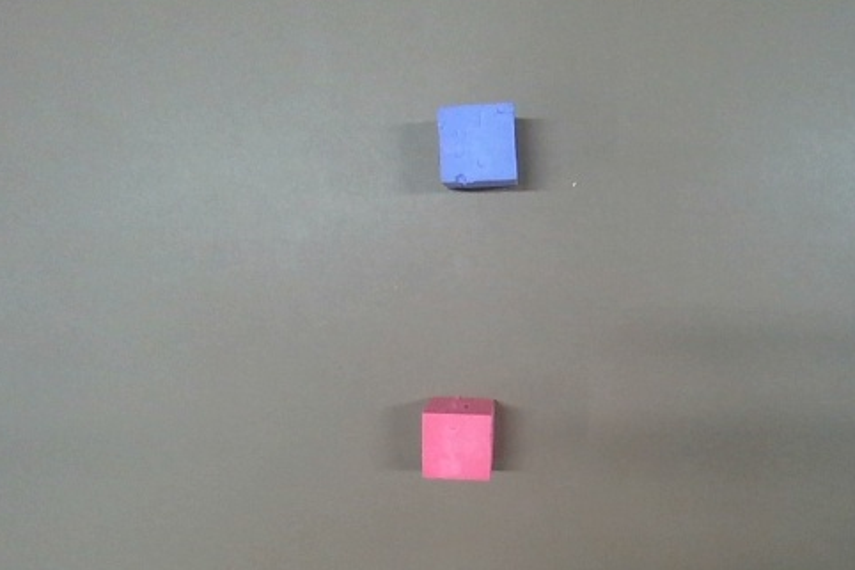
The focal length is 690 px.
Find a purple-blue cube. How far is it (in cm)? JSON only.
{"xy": [476, 132], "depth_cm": 54.9}
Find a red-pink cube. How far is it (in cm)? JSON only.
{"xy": [456, 423], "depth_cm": 58.8}
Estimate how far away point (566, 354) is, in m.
0.63
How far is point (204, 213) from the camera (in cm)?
61.8
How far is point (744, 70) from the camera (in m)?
0.58
